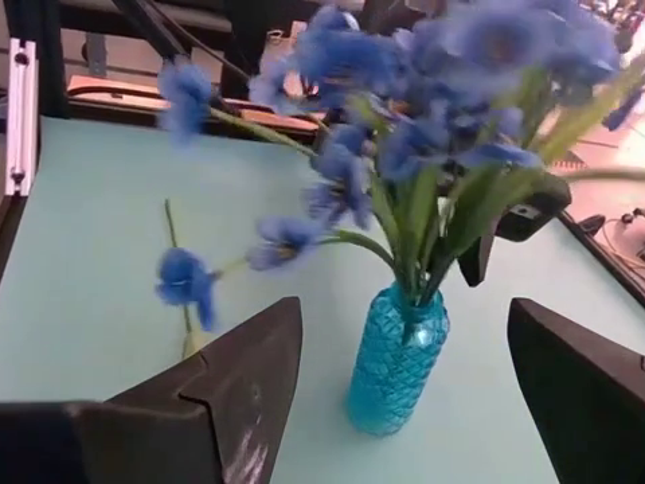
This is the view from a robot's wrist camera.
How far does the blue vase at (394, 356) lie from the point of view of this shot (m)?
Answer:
0.278 m
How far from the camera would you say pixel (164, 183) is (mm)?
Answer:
510 mm
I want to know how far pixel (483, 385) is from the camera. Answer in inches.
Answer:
15.7 in
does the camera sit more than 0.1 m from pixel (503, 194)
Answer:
yes
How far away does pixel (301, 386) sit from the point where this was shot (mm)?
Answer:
354 mm
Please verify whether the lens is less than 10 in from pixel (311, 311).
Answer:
no
